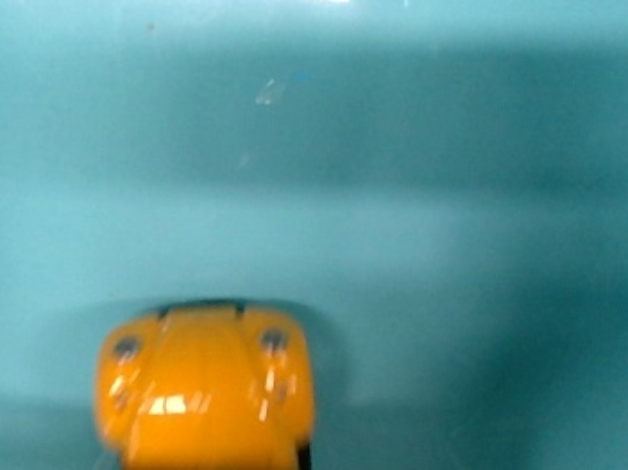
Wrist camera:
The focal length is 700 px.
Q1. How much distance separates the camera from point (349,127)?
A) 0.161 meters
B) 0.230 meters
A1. A

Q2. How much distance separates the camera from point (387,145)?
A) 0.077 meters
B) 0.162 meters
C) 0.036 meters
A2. B

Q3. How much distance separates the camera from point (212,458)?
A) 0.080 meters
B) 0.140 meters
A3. B

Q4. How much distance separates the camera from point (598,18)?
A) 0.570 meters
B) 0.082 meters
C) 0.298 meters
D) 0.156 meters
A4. D

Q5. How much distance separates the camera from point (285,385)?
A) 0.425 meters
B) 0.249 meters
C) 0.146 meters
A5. C

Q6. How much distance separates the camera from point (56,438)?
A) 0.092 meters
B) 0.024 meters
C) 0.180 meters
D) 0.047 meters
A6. C

